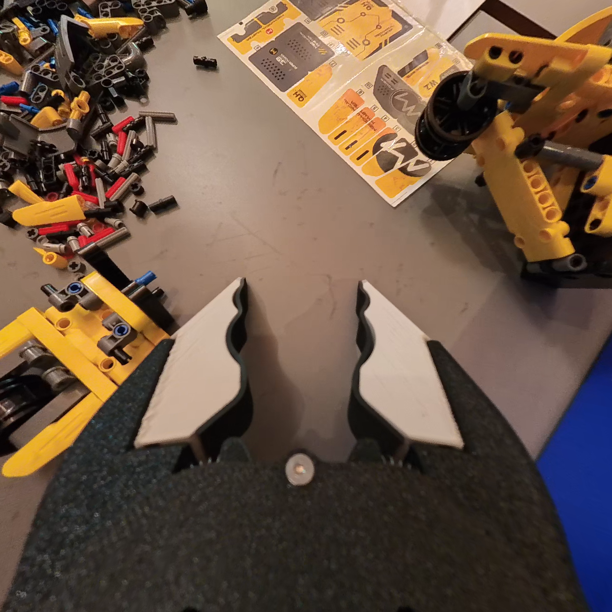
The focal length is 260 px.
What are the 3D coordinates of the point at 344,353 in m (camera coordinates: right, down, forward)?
(0.022, 0.027, 0.146)

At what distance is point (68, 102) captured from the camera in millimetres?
172

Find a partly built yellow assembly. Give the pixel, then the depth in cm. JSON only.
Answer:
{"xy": [76, 331], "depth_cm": 12.9}

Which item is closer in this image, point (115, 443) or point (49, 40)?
point (115, 443)

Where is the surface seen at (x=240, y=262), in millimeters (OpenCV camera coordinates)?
(-40, -27, 157)

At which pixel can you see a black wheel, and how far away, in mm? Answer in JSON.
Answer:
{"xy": [459, 113], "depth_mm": 120}

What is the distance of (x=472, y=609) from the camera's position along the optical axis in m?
0.037

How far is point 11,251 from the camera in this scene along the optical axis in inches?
6.09

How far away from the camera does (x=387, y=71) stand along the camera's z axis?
0.188 m

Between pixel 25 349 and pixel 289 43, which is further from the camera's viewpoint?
pixel 289 43

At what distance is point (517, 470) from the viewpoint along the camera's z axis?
56 millimetres

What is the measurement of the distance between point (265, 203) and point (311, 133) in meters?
0.063

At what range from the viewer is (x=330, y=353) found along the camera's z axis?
0.480 feet

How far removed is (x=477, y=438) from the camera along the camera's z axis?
0.062 meters

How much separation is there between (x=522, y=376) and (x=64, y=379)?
23.3 cm

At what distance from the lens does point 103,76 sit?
0.176 m

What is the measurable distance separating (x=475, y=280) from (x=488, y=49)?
107 mm

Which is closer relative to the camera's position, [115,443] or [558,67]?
[115,443]

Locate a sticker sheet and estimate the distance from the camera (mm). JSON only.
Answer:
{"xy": [347, 83], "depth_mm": 186}

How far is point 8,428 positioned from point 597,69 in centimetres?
27.3
